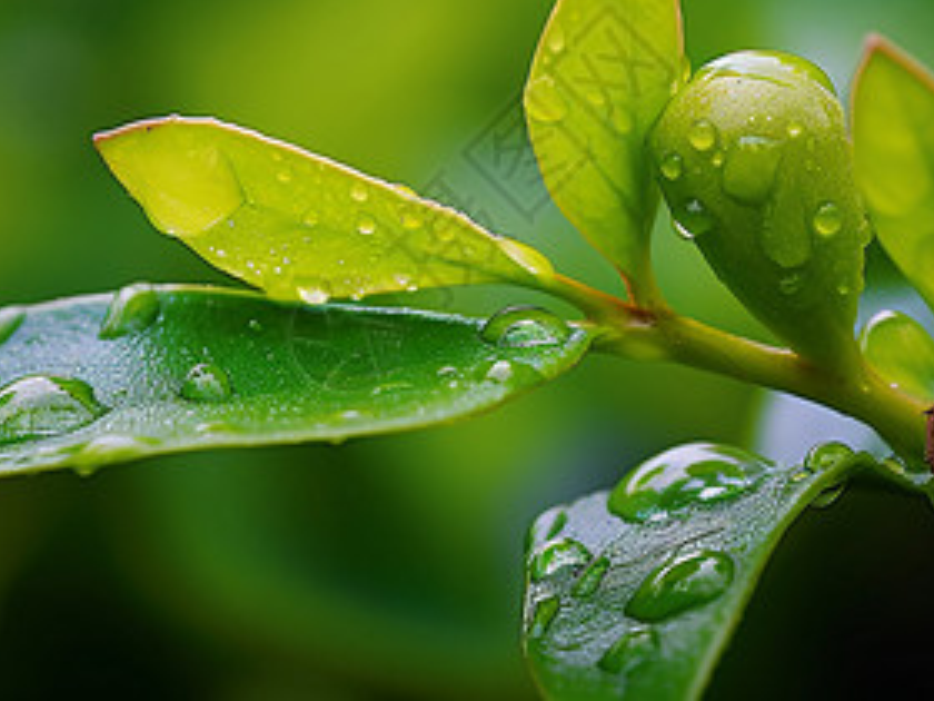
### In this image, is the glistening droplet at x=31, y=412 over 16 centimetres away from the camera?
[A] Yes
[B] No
B

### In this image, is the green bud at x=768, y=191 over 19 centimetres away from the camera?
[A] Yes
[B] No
B

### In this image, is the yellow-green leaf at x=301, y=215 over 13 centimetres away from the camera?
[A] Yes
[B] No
B

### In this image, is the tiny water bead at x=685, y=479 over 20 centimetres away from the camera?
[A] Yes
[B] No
B

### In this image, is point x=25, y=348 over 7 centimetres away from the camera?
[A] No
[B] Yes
B

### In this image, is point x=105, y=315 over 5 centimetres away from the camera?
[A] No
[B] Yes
B

